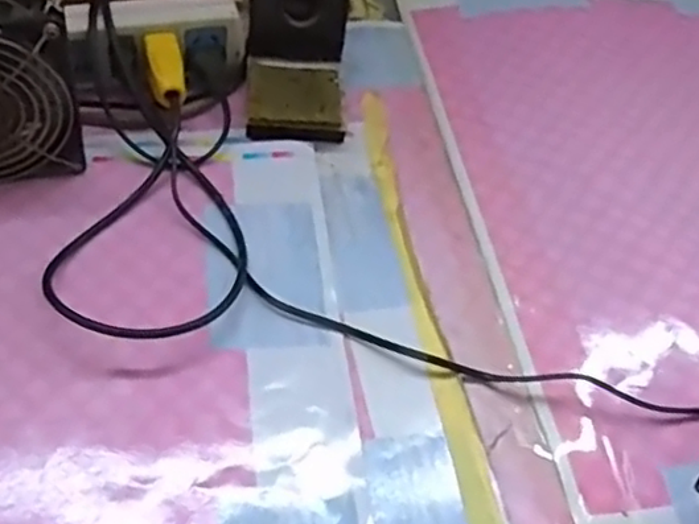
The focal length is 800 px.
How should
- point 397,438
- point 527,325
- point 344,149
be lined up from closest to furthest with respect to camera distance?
point 397,438 < point 527,325 < point 344,149

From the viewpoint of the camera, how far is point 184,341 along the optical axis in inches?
17.54

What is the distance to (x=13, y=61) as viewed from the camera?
1.402ft

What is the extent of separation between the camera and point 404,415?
439 millimetres

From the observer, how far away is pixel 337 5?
0.579 m

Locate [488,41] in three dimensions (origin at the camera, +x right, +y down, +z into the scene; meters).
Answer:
(0.108, -0.174, 0.651)

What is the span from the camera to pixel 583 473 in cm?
44.2

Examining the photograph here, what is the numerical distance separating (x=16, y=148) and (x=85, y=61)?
0.271ft

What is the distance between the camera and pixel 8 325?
43.5 cm

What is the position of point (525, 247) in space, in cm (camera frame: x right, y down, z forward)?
(11.2, -0.9, 52.9)

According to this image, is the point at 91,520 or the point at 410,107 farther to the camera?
the point at 410,107

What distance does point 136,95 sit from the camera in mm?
533

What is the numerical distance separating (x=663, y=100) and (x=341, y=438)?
37.3cm

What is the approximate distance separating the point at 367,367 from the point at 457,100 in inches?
9.71

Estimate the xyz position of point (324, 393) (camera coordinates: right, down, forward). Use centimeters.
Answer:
(-1.5, 7.4, 44.2)

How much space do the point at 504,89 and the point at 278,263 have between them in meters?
0.240

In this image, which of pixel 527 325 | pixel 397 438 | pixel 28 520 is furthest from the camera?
pixel 527 325

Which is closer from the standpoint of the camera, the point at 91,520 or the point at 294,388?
the point at 91,520

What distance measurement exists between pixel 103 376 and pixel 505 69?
385mm

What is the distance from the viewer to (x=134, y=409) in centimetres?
41.8

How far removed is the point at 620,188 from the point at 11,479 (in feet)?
1.368

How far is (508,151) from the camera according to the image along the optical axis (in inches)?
22.58

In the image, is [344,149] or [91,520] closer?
[91,520]
